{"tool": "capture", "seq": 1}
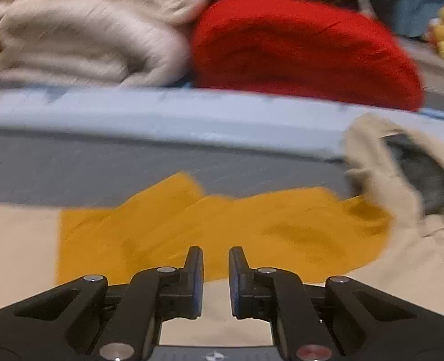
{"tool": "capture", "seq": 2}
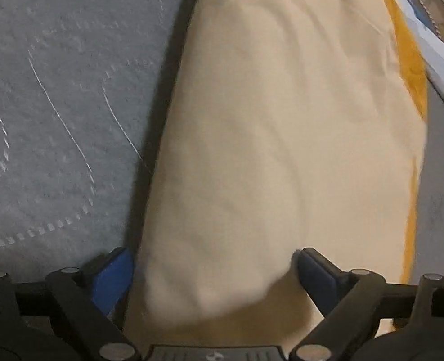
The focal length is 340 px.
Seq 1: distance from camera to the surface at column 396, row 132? 0.590 m.
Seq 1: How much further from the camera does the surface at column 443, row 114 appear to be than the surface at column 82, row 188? 0.398 m.
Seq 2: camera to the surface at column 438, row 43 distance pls 0.860 m.
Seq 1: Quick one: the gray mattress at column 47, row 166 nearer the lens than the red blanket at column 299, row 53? Yes.
